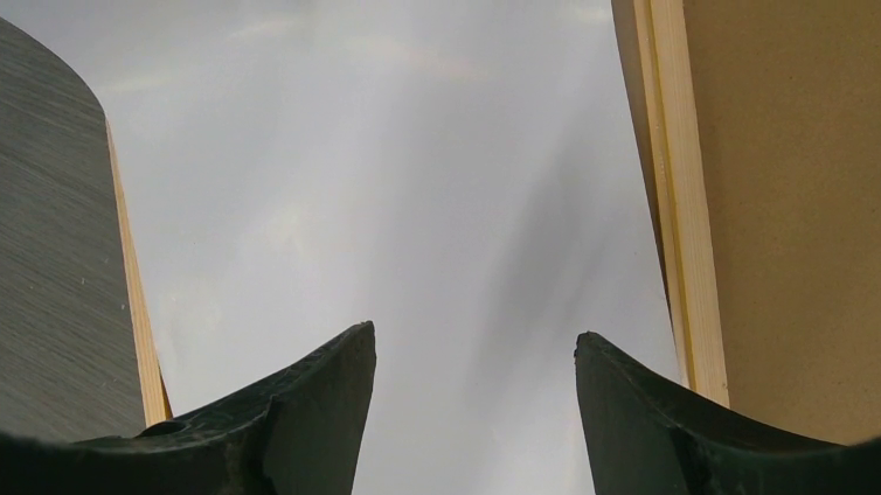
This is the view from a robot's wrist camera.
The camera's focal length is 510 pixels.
**Question:** How much further along its pointing direction must the tool tip go to reach the level of the white sheet located at (376, 148)?
[A] 0.17 m
[B] 0.10 m
**Answer:** [A] 0.17 m

**Question:** how much to nudge the hand left or right for the white sheet located at (376, 148)
[A] 0.06 m right
[B] 0.06 m left
**Answer:** [B] 0.06 m left

